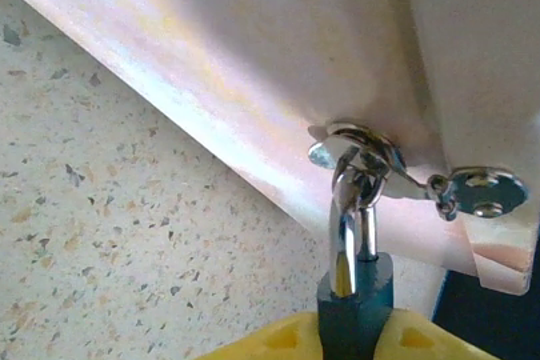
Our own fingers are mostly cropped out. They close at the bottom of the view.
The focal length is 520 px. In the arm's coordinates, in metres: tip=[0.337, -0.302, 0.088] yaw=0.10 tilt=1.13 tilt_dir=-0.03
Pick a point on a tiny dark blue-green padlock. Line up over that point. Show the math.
Tiny dark blue-green padlock: pixel (350, 324)
Going straight down, the gripper lands at: (63, 223)
Offset right in the image ≈ -0.008 m, ignoring height (the point only appears right of the landing spot because of the viewpoint)
Offset up in the image ≈ 0.017 m, ignoring height (the point only appears below the landing spot because of the viewpoint)
Image right, in the arm's axes = (cos(yaw), sin(yaw)) = (cos(0.10), sin(0.10)) = (0.995, 0.100)
Image up, in the arm's axes = (-sin(yaw), cos(yaw)) = (-0.100, 0.995)
Move = offset right × image right + offset up × image up = -0.008 × (0.995, 0.100) + 0.017 × (-0.100, 0.995) = (-0.010, 0.016) m
New position = tip + move = (0.337, -0.302) + (-0.010, 0.016) = (0.327, -0.286) m
Distance to move = √((-0.010)² + 0.016²) = 0.019 m
Already lined up (within 0.02 m)? 0.019 < 0.02, so yes
